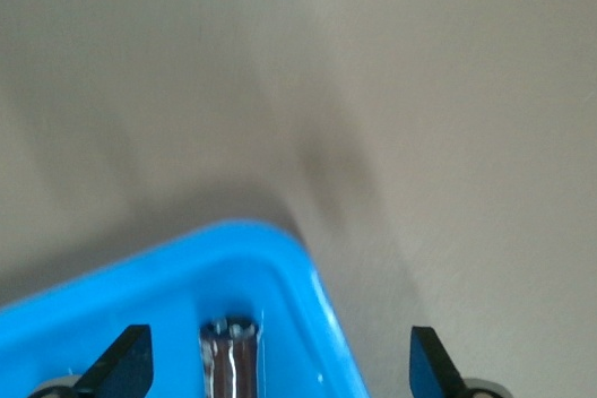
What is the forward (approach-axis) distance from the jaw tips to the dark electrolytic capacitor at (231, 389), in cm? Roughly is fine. Still 4 cm.
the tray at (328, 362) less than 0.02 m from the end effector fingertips no
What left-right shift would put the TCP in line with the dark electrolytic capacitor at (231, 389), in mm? Looks like 26 mm to the left.
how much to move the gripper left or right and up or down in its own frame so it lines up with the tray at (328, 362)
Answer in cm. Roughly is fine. Shift 2 cm to the right and 2 cm down.
